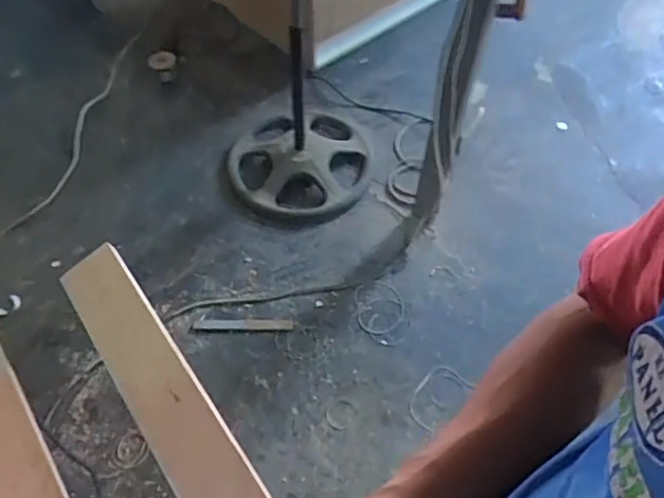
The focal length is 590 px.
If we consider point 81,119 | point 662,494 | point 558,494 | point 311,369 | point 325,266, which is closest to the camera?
point 662,494

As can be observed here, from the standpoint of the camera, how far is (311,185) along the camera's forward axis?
1.791 meters

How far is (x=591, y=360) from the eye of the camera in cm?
45.8

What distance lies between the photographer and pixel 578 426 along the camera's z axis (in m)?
0.475

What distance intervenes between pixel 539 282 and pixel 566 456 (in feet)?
4.356

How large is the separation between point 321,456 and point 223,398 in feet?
0.895

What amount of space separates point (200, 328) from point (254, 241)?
12.59 inches

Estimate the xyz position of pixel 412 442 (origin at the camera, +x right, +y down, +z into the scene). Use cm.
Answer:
(19.4, 46.9, 145.5)

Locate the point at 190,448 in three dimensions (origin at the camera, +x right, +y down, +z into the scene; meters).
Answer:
(-0.135, 0.190, 0.557)

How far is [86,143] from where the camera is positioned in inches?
76.94

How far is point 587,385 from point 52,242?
1650 mm

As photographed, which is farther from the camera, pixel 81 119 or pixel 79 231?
pixel 81 119

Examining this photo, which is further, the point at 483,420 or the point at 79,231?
the point at 79,231

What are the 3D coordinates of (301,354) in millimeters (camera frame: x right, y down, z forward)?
(-80, 273, 1536)

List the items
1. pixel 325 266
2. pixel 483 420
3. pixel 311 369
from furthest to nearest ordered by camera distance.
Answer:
pixel 325 266 → pixel 311 369 → pixel 483 420

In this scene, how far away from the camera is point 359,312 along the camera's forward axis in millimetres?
1617

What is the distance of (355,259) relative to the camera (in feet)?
5.526

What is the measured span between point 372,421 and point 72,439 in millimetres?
737

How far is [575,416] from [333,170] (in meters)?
1.412

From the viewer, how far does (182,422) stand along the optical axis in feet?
1.876

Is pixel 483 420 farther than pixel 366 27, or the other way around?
pixel 366 27

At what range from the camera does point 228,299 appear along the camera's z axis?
1634mm

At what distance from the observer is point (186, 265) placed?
1685mm
